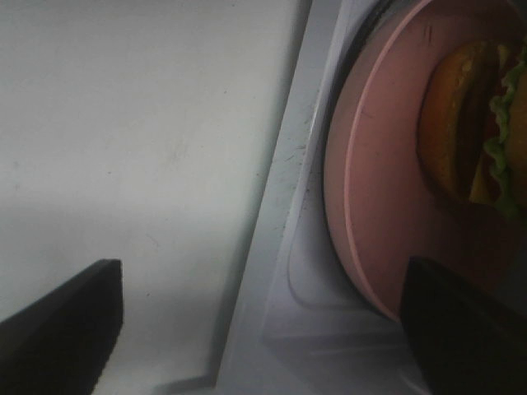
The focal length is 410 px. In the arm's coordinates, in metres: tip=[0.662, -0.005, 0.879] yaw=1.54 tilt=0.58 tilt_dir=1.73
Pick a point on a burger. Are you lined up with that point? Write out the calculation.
Burger: pixel (473, 121)
Where the gripper would land: (132, 187)
Error right in the picture: about 0.203 m
Error up in the picture: about 0.031 m
Picture right, in the arm's axes = (cos(yaw), sin(yaw)) = (cos(1.54), sin(1.54)) = (0.031, 1.000)
Picture up, in the arm's axes = (-sin(yaw), cos(yaw)) = (-1.000, 0.031)
Move = error right * picture right + error up * picture up = 0.203 * (0.031, 1.000) + 0.031 * (-1.000, 0.031) = (-0.025, 0.204) m
Goal = tip + move = (0.662, -0.005) + (-0.025, 0.204) = (0.637, 0.199) m
Distance to move = sqrt((-0.025)^2 + 0.204^2) = 0.206 m
Lined up (within 0.02 m)? 0.206 >= 0.02, so no
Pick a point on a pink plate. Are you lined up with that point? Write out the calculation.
Pink plate: pixel (387, 218)
Where the gripper would land: (132, 187)
Error right in the picture: about 0.159 m
Error up in the picture: about -0.035 m
Picture right, in the arm's axes = (cos(yaw), sin(yaw)) = (cos(1.54), sin(1.54)) = (0.031, 1.000)
Picture up, in the arm's axes = (-sin(yaw), cos(yaw)) = (-1.000, 0.031)
Move = error right * picture right + error up * picture up = 0.159 * (0.031, 1.000) + (-0.035) * (-1.000, 0.031) = (0.040, 0.158) m
Goal = tip + move = (0.662, -0.005) + (0.040, 0.158) = (0.702, 0.153) m
Distance to move = sqrt(0.040^2 + 0.158^2) = 0.163 m
Lined up (within 0.02 m)? 0.163 >= 0.02, so no
